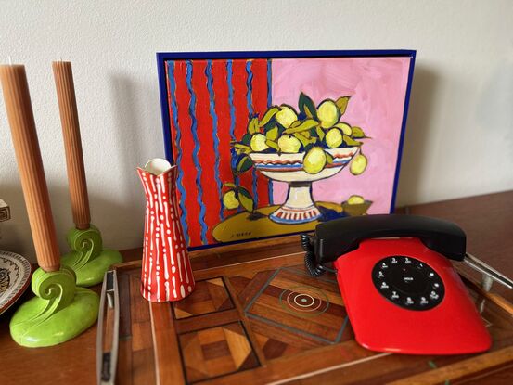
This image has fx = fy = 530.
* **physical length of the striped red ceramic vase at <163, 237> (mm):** 203
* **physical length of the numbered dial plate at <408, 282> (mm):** 106
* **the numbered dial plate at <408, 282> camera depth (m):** 0.74
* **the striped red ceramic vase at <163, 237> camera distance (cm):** 75
